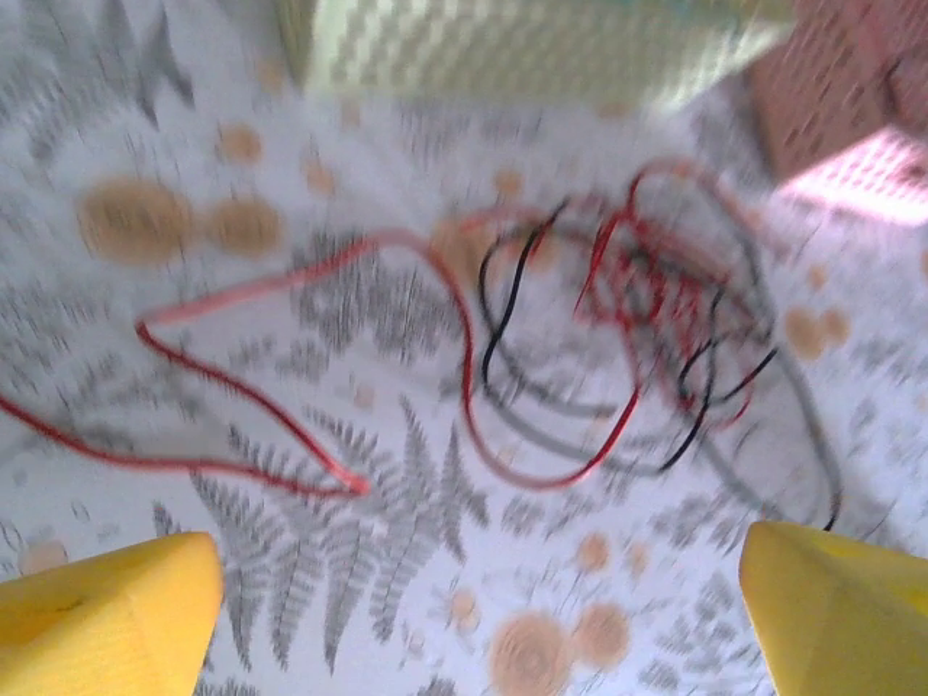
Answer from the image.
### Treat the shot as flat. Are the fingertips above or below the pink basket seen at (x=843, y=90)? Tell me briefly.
In the shot, the fingertips are below the pink basket seen at (x=843, y=90).

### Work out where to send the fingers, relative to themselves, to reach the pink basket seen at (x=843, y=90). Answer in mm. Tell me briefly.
Go 246 millimeters to the right, 64 millimeters up and 342 millimeters forward.

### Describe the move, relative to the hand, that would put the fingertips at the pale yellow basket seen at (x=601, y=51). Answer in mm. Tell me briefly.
The fingertips need to go 67 millimeters to the right, 84 millimeters up and 265 millimeters forward.

